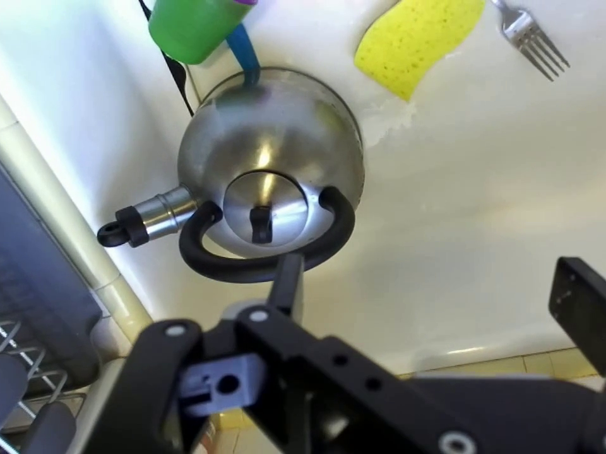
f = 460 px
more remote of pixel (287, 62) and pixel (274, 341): pixel (287, 62)
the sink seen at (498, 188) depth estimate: 507 mm
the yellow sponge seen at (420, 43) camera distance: 441 mm
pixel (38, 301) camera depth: 411 mm
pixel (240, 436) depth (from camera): 506 mm
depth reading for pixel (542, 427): 80 mm
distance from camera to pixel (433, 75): 456 mm
